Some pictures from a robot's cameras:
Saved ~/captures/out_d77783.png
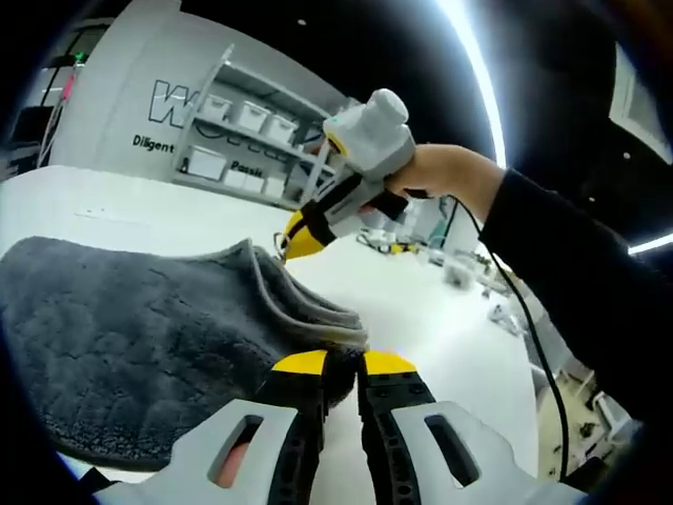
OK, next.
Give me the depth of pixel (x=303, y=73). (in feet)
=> 7.4
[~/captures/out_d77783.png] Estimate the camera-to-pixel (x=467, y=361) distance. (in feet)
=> 0.8
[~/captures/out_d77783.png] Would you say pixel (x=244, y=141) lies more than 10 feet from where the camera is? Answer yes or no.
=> no
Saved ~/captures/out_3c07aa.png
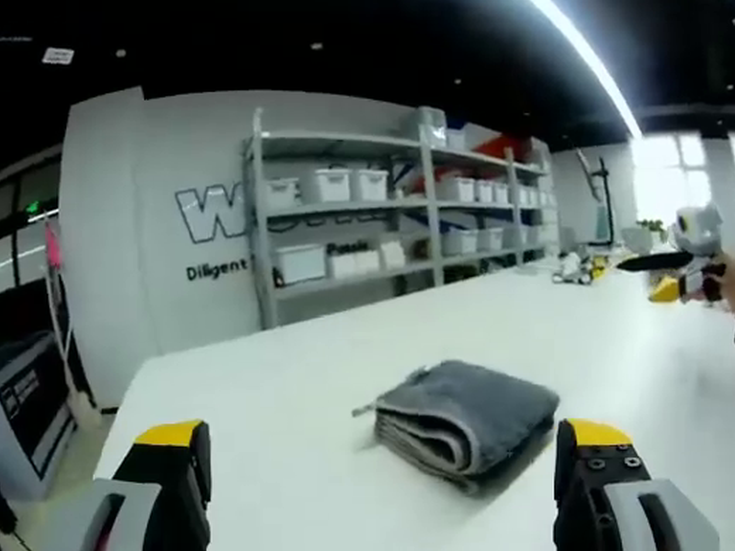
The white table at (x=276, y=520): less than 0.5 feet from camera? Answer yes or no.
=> no
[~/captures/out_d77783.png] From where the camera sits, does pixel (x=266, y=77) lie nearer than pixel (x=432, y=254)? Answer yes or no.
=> no
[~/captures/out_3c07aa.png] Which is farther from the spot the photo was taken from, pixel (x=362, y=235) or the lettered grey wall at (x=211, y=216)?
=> pixel (x=362, y=235)
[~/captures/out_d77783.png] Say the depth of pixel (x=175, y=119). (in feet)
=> 5.1
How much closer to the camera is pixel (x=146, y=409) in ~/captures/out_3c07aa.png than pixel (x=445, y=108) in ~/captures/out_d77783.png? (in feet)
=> 6.9
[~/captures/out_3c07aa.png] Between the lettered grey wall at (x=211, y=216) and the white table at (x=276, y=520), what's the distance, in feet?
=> 8.0
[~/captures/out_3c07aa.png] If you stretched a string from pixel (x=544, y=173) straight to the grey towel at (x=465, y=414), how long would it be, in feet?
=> 15.5
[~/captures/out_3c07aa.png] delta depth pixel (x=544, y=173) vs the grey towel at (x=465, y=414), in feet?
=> 11.7
